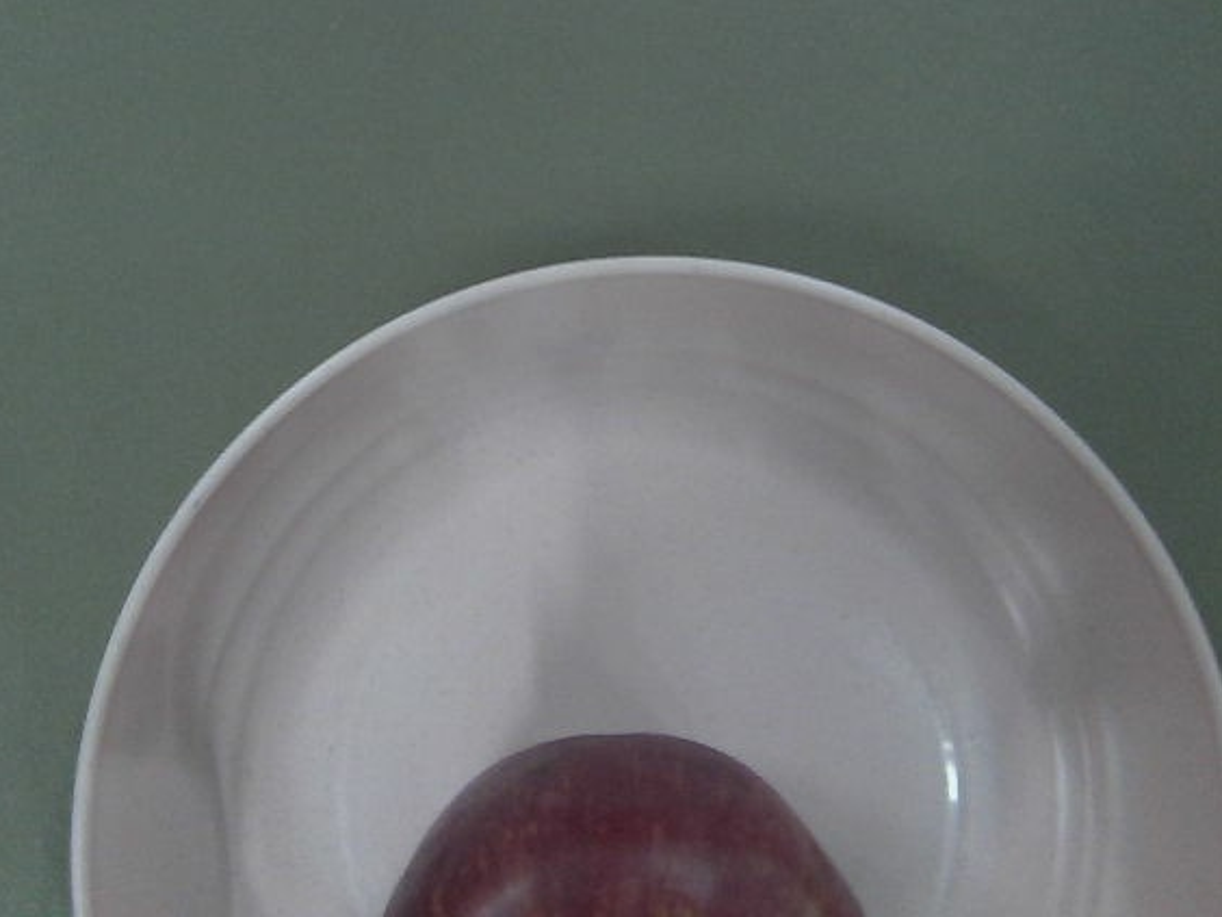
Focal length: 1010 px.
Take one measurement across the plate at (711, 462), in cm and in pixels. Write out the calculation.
True span ≈ 18.3 cm
Edges: (135, 587), (1184, 587)
Span in the image = 1184 - 135 = 1049 px
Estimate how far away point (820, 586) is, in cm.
19.6
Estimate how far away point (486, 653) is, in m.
0.197
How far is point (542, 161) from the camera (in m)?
0.209
